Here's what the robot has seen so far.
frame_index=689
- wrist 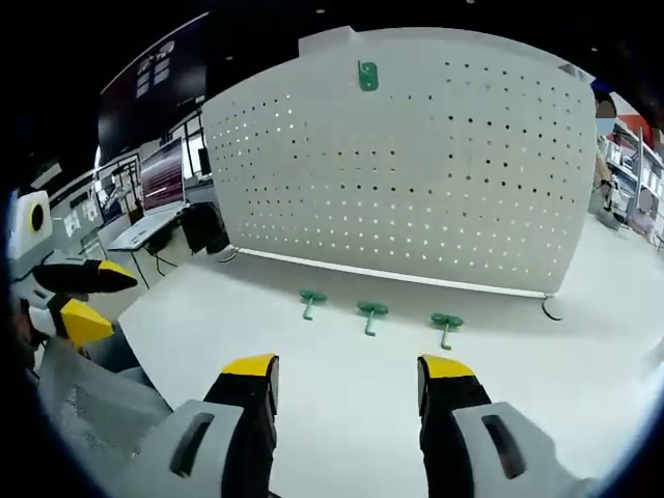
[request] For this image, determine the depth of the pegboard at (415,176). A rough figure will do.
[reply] 27 cm
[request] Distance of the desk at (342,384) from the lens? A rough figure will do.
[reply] 21 cm
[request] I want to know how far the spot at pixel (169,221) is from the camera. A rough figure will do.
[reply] 50 cm
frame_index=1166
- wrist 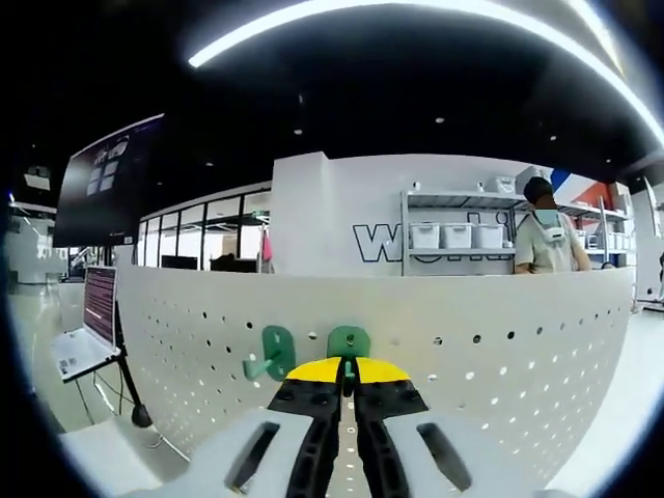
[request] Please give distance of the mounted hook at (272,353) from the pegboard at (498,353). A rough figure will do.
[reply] 15 cm
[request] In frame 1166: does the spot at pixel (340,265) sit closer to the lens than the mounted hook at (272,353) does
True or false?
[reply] false
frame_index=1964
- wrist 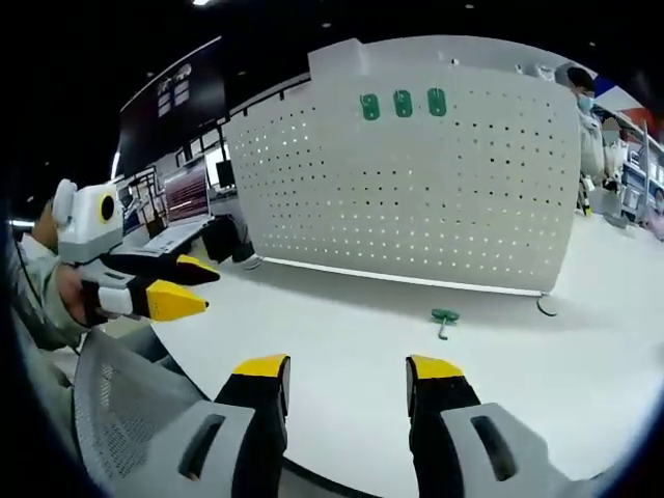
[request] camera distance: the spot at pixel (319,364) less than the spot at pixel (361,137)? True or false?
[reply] true
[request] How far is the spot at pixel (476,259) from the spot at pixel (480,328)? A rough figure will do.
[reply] 12 cm
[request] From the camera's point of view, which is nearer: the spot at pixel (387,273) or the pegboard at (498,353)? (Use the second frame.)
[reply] the pegboard at (498,353)
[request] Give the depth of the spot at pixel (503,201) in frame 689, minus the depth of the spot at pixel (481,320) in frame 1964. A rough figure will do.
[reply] -5 cm
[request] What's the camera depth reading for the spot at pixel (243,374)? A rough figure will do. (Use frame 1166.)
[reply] 14 cm
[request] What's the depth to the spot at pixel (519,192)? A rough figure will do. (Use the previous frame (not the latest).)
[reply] 188 cm
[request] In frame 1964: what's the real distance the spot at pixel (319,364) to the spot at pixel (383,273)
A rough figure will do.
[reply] 22 cm
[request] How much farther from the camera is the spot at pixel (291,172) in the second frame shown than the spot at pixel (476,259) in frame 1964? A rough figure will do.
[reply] 240 cm
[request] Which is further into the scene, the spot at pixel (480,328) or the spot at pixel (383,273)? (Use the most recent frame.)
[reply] the spot at pixel (383,273)
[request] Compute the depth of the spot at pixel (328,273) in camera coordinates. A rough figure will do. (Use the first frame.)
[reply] 39 cm
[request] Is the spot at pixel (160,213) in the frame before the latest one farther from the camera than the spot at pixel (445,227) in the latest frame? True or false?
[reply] true
